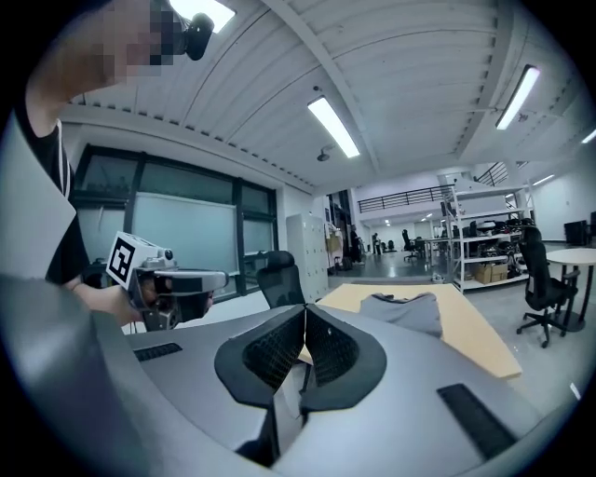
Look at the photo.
> I want to know how far the spot at pixel [299, 302] is from the camera. Measure in feet.
Approximately 4.3 feet.
> At what distance from the camera does the spot at pixel [297, 119] appear (feet)?
Approximately 5.2 feet.
> I need the actual distance from the spot at pixel [287, 243] to the spot at pixel [297, 119], not the on-screen one. Measure in feet.
Approximately 7.3 feet.
